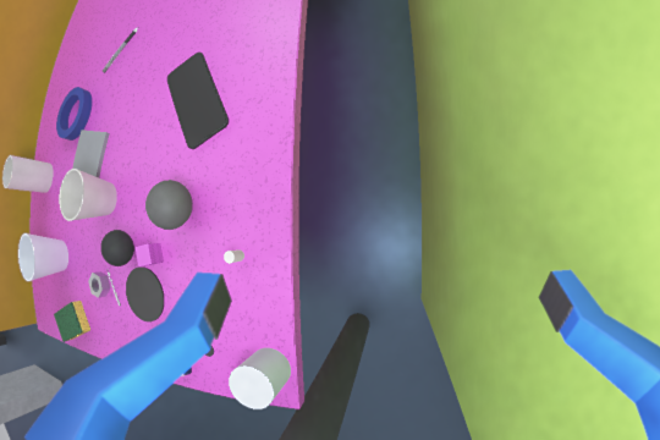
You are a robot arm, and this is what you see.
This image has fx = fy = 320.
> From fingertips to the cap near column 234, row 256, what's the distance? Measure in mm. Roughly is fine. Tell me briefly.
Estimated at 326 mm.
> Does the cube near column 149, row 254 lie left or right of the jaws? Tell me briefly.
The answer is left.
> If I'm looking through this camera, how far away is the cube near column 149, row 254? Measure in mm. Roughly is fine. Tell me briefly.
Its depth is about 384 mm.
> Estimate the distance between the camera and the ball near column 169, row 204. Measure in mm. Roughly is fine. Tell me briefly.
I'd say 348 mm.
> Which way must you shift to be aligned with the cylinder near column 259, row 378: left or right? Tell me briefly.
I'd say left.
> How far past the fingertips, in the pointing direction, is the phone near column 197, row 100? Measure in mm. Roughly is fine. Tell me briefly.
373 mm along the approach axis.
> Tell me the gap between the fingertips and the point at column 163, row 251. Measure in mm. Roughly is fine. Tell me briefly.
The point at column 163, row 251 is 443 mm away.
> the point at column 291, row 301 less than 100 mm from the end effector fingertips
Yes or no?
No
